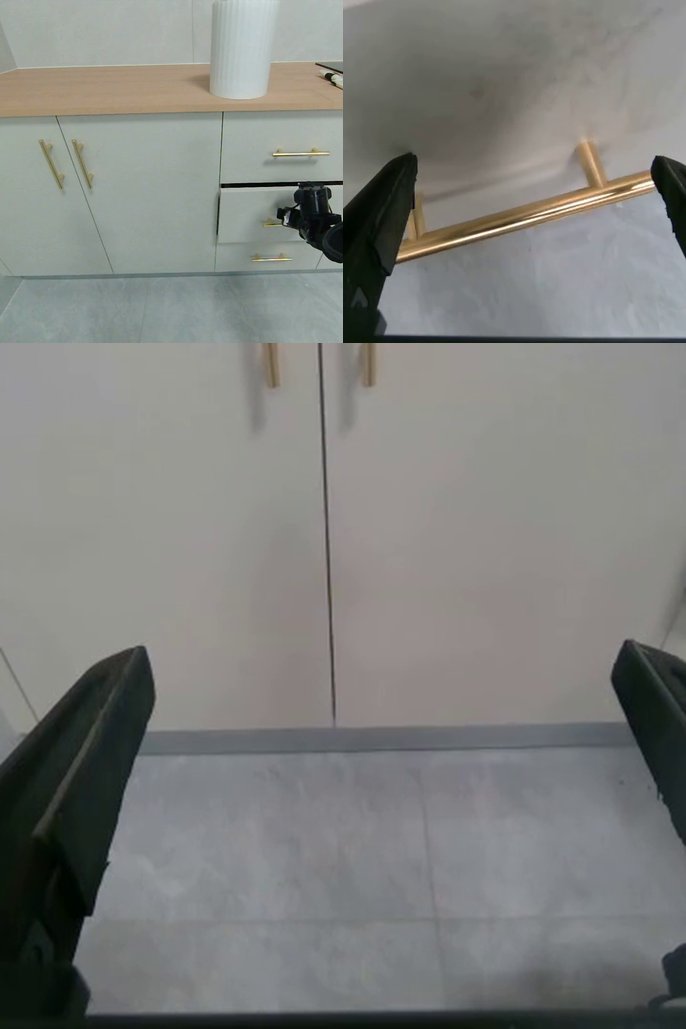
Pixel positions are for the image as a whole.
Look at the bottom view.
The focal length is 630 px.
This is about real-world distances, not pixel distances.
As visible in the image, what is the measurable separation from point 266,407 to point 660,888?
75.2 centimetres

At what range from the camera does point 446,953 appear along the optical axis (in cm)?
75.7

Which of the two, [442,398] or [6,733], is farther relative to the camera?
[6,733]

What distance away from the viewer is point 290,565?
0.676 metres

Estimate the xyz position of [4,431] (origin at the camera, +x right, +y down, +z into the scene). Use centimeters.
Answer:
(-31.1, -23.4, 56.8)

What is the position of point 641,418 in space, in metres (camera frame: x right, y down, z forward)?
(0.271, -0.243, 0.561)

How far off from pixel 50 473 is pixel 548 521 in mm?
496

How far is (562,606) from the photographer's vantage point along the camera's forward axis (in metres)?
0.719

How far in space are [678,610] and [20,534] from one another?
2.415 ft

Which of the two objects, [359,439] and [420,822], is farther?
[420,822]

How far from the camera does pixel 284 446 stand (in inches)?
22.86

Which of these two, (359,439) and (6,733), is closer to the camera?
(359,439)

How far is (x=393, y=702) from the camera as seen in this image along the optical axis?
0.838m

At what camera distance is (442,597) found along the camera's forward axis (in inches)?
27.95

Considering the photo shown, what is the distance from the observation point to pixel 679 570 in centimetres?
68.1

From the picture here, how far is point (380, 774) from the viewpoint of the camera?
95.6 cm

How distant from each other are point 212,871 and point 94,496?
19.57 inches
